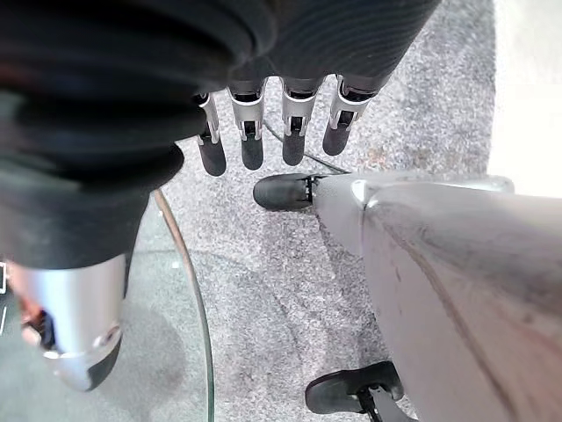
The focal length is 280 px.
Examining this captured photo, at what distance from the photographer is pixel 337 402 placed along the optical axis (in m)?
0.547

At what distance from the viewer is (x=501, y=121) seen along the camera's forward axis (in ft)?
1.847

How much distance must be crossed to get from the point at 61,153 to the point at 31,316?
0.031m

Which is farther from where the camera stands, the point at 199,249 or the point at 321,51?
the point at 199,249

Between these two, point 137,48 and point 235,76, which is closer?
point 137,48

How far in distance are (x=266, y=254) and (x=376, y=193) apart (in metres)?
0.395

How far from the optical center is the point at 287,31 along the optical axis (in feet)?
0.208

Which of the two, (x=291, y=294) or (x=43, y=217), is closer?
(x=43, y=217)

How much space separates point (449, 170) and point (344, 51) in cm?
60.7

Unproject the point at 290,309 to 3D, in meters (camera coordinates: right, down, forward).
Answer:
(0.047, 0.176, 0.582)

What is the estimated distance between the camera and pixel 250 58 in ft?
0.222

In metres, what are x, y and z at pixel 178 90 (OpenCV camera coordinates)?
(-0.017, -0.026, 0.054)

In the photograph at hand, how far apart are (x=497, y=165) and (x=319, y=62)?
0.673 metres

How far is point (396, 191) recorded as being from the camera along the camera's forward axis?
119mm

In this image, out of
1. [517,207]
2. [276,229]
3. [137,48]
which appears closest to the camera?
[137,48]

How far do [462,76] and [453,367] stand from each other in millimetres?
684

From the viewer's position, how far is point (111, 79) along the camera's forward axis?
4.2cm

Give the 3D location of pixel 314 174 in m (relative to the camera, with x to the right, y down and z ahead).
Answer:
(0.094, -0.101, 0.550)

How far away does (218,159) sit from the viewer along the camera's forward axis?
148 millimetres

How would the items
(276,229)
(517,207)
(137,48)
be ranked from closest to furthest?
1. (137,48)
2. (517,207)
3. (276,229)

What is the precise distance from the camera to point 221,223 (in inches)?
22.65

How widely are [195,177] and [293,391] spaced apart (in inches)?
19.60

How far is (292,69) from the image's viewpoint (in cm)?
7.9
